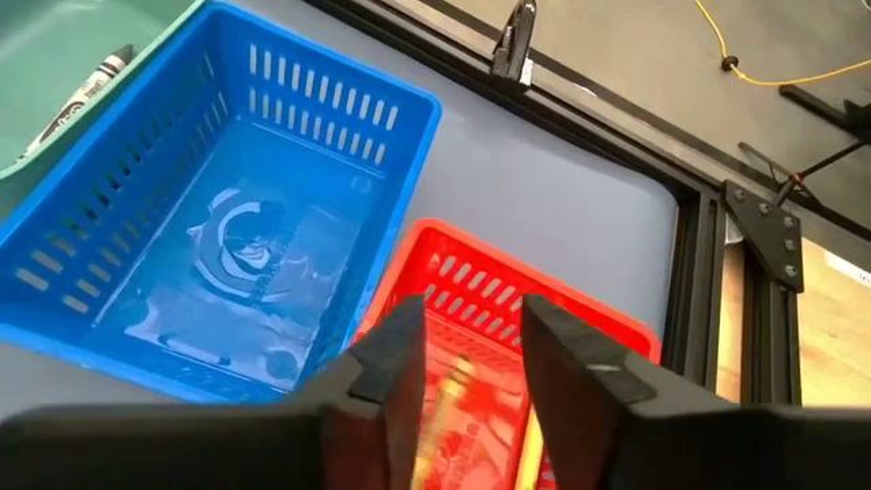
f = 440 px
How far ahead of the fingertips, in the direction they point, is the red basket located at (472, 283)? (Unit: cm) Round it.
It's 8 cm.
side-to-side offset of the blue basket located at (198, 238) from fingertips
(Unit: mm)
Estimate: 120 mm left.
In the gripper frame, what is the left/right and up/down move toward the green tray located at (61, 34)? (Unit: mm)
Move the gripper 200 mm left and 77 mm up.
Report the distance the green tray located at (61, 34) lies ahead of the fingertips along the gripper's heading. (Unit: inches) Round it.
About 6 in.
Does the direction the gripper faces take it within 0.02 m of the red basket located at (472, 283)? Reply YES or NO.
NO
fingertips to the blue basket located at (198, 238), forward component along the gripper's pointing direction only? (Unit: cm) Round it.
9 cm in the pointing direction.
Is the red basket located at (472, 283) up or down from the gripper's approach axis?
Move down.
